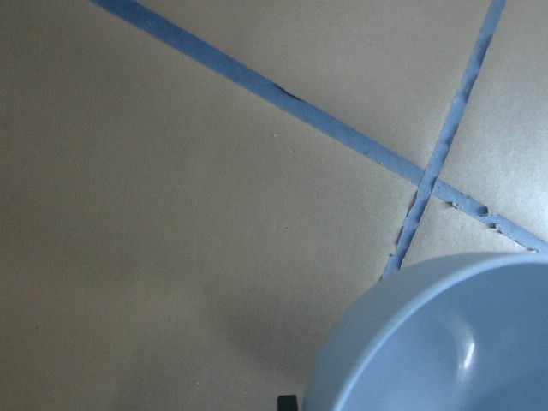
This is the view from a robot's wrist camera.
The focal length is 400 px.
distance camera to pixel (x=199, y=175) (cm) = 18.8
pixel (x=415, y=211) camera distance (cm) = 22.9
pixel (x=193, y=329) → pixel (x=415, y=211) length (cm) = 13.8
